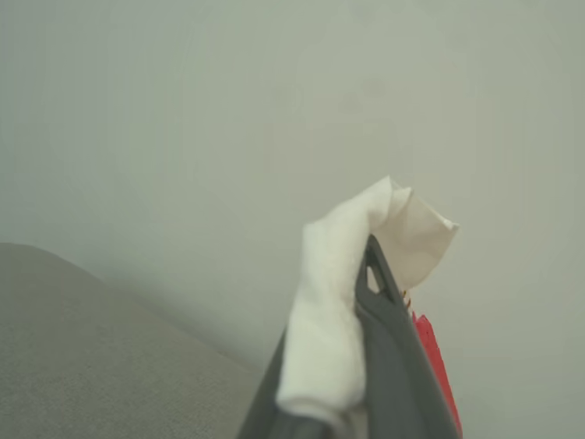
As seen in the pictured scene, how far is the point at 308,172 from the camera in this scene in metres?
0.508

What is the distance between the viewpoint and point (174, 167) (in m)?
0.613

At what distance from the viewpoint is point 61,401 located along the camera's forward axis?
14.88 inches

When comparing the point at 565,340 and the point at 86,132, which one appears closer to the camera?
the point at 565,340

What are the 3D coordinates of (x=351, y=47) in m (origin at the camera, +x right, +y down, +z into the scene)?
(0.070, -0.208, 0.448)

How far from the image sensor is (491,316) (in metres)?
0.430

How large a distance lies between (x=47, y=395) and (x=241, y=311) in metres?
0.270

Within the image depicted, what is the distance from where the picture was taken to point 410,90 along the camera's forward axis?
425 millimetres

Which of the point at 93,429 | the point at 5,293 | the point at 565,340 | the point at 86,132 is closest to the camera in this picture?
the point at 93,429

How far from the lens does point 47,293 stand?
521mm

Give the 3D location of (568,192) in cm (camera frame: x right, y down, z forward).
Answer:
(29.5, -2.8, 36.6)

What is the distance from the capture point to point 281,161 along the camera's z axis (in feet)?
1.717

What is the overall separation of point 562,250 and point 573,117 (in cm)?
14.5

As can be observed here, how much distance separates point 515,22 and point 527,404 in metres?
0.445

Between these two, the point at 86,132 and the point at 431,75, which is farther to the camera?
the point at 86,132

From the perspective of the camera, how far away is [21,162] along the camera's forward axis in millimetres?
781

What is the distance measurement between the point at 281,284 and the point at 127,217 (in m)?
0.293

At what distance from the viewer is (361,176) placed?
1.554ft

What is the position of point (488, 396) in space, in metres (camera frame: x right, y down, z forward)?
(0.245, 0.224, 0.452)

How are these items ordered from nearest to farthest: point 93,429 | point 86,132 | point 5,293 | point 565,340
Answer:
1. point 93,429
2. point 565,340
3. point 5,293
4. point 86,132

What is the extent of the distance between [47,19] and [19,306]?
1.578 ft

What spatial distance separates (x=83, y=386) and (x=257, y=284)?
9.59 inches

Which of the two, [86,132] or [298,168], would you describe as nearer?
[298,168]
